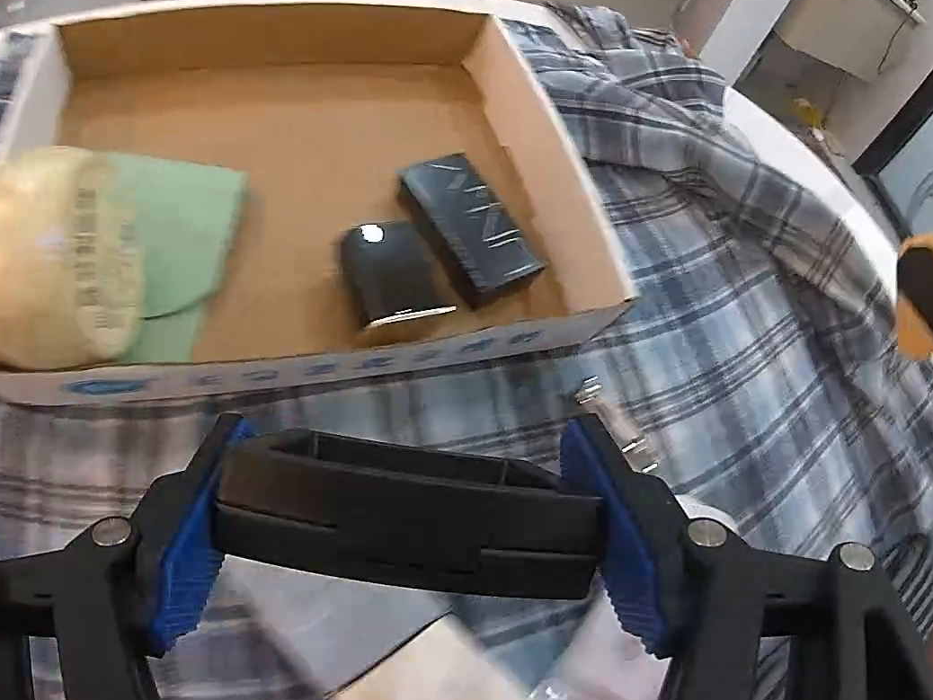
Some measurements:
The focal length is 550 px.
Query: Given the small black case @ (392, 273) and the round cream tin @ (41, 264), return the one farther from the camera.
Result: The small black case
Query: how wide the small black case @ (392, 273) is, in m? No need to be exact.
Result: Approx. 0.04 m
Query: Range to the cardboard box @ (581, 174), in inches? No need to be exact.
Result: Approx. 9 in
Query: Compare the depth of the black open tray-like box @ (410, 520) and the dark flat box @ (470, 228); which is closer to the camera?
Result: The black open tray-like box
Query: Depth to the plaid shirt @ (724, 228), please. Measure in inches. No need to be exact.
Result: Approx. 11 in
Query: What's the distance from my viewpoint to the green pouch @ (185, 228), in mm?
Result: Approx. 209 mm
